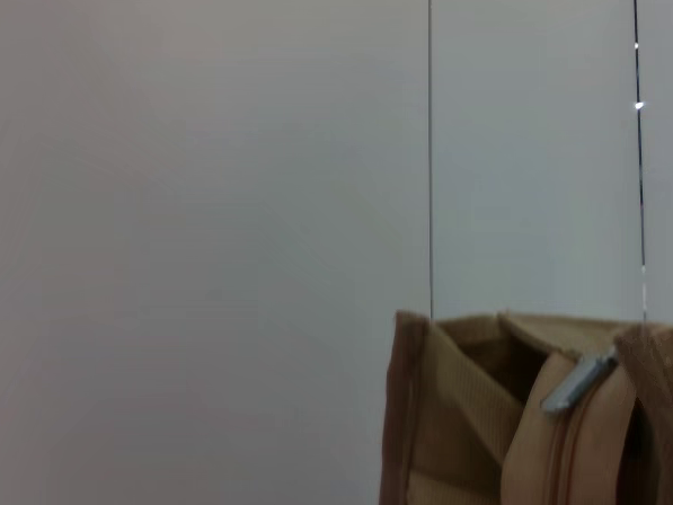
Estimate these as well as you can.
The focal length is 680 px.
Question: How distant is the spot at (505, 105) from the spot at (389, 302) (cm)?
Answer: 24.8 centimeters or so.

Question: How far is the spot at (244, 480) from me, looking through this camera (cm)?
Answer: 49.9 centimeters or so.

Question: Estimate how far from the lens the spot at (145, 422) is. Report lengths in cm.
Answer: The depth is 45.9 centimeters.

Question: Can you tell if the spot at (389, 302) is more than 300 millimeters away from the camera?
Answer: Yes

